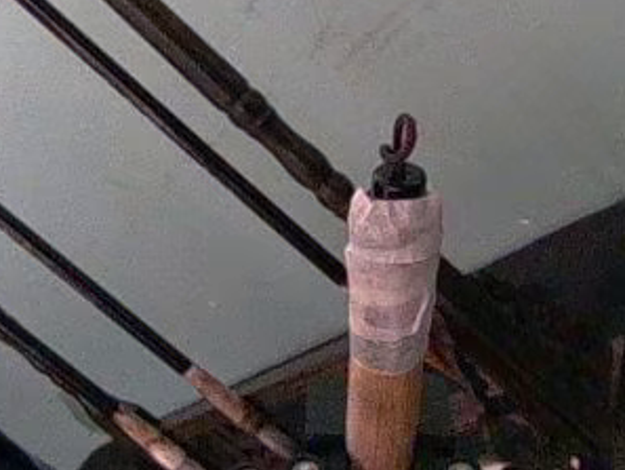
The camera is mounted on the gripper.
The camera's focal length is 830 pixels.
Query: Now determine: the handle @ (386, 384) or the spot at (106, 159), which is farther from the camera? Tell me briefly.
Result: The spot at (106, 159), by depth.
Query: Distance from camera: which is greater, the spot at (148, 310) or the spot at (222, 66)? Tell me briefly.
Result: The spot at (148, 310) is more distant.
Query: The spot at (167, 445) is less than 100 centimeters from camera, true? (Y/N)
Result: Y
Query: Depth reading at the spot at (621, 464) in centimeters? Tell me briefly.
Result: It's roughly 31.4 centimeters from the lens.
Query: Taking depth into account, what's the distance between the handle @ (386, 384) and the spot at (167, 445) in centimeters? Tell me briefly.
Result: Looks like 32.5 centimeters.
